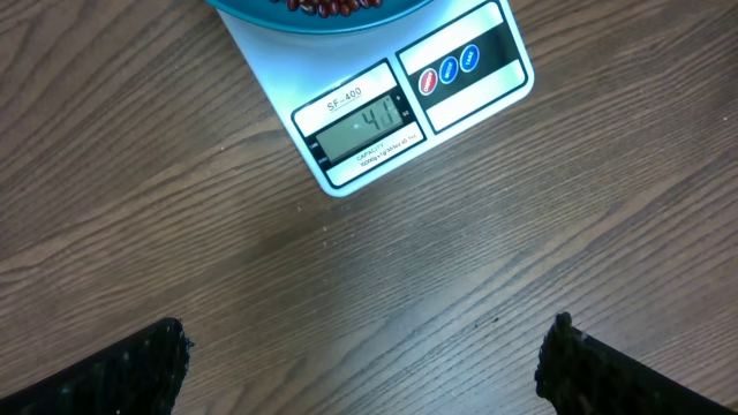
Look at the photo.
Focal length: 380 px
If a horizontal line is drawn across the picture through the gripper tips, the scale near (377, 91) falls above it.
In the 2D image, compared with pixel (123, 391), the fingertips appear higher.
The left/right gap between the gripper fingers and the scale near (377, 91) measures 5 millimetres right.
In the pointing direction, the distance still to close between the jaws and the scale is 165 millimetres.
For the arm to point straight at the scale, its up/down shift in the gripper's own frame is 36 millimetres up.
